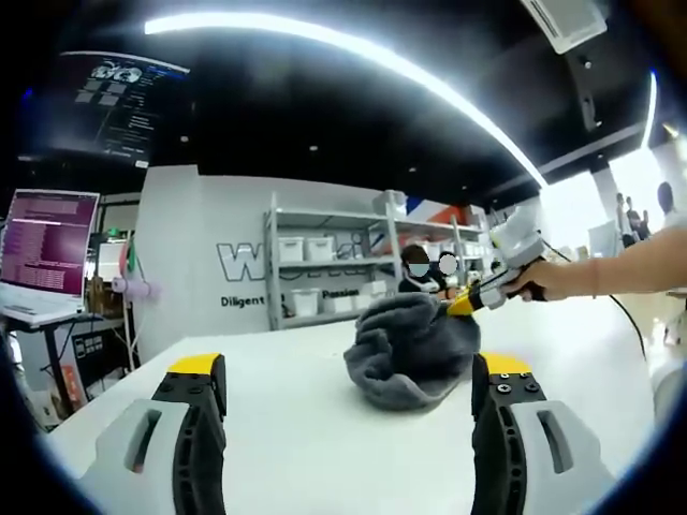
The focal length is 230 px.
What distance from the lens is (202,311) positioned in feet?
7.071

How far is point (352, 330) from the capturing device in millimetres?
844

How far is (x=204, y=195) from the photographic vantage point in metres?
2.387

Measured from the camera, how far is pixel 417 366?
27.6 centimetres

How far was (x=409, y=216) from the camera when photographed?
405.6cm

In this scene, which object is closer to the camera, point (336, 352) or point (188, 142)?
point (336, 352)

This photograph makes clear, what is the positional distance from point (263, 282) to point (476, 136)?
359.0 centimetres

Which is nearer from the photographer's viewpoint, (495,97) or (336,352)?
(336,352)

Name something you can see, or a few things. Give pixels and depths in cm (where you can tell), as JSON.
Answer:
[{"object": "crumpled grey towel", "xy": [411, 349], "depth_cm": 28.0}, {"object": "white table", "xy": [290, 429], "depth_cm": 18.7}, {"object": "lit monitor", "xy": [48, 241]}]

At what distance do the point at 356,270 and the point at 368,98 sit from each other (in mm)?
2289

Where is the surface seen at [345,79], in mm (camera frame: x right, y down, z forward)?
(-19, -1730, 1736)

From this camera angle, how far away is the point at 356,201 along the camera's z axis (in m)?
3.571

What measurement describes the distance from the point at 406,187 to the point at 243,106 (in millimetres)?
2955

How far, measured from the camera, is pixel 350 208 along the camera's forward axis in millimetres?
3464

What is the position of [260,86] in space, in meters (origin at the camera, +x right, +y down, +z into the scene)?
(-0.834, -1.640, 1.619)

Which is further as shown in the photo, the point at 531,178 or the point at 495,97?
the point at 531,178

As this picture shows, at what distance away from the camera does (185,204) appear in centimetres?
219.7

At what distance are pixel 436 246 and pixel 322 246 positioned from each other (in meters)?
1.858
